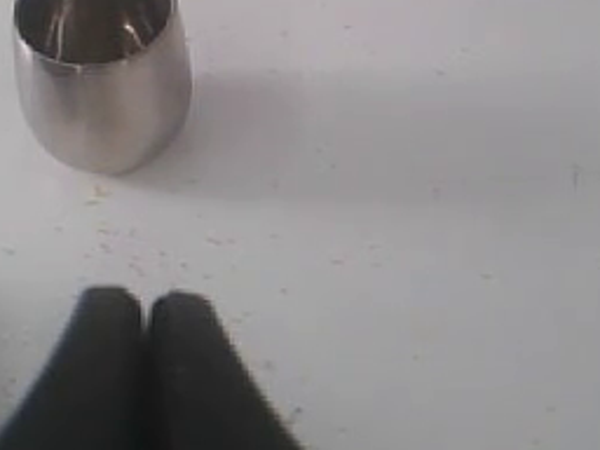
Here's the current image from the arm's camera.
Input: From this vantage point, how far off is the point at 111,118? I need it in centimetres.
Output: 46.0 centimeters
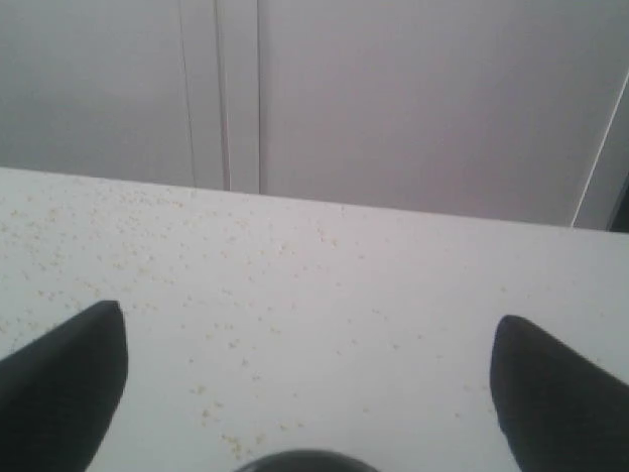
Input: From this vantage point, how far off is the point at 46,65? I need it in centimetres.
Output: 81.7 centimeters
